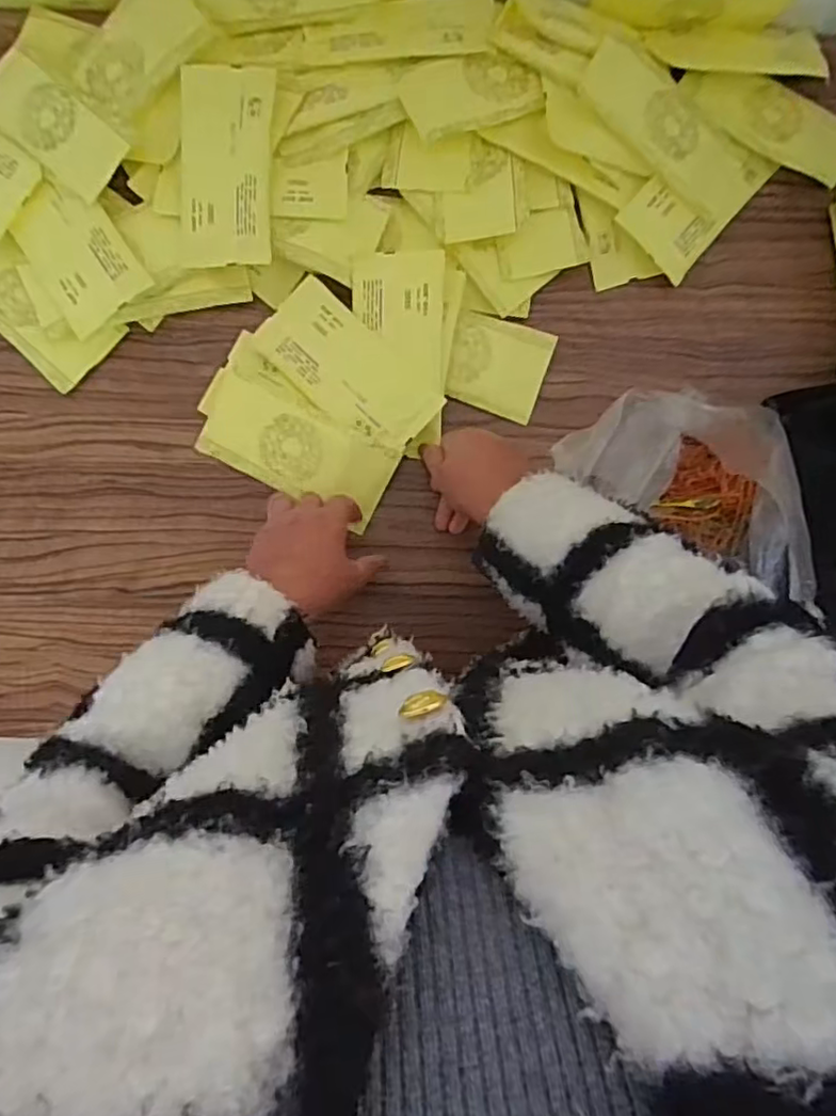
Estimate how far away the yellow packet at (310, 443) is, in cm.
60.4
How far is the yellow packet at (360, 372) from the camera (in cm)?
60.0
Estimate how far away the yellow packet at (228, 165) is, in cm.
58.9
